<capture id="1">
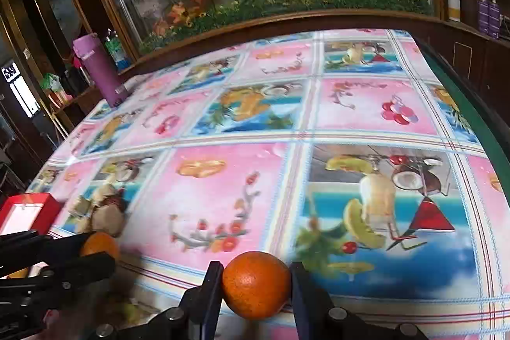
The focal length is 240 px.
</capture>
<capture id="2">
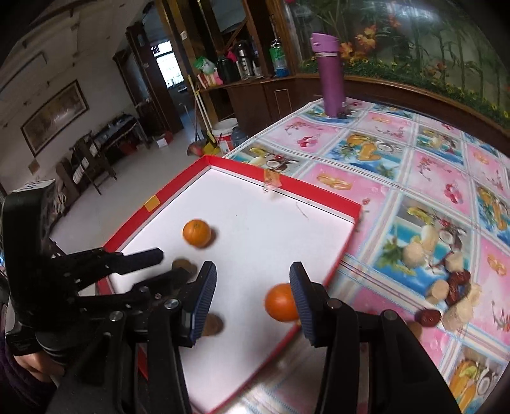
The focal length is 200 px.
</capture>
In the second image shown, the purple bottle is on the right.
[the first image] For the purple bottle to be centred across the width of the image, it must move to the right.
